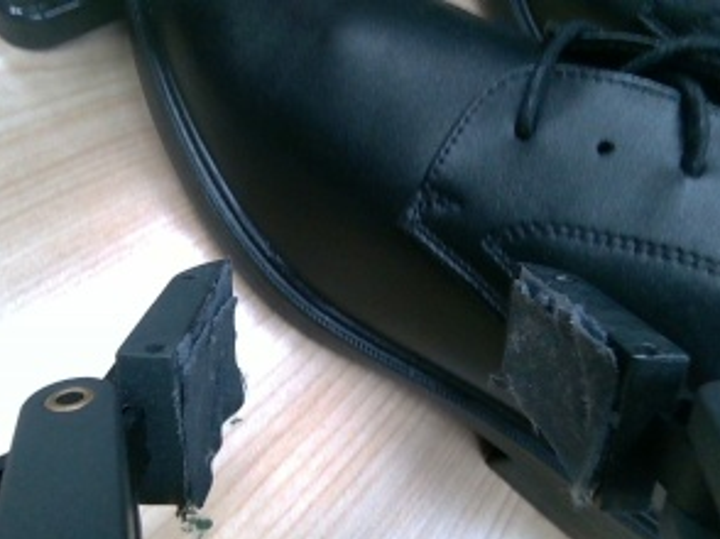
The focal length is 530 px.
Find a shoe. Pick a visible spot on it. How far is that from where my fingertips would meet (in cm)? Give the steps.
Where the fingertips would meet: at (365, 303), depth ≈ 11.2 cm
Shoe: at (456, 177), depth ≈ 12.4 cm
Ahead = object depth - fingertip depth = 12.4 - 11.2 = 1.2 cm
Right of the fingertips ≈ 2.2 cm
Down from the fingertips ≈ -2.9 cm
Straight-line distance = √(ahead² + right² + down²) = √(1.2² + 2.2² + (-2.9)²) = 3.8 cm
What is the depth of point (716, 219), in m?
0.10
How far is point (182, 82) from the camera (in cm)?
16.5
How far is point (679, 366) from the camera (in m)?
0.07
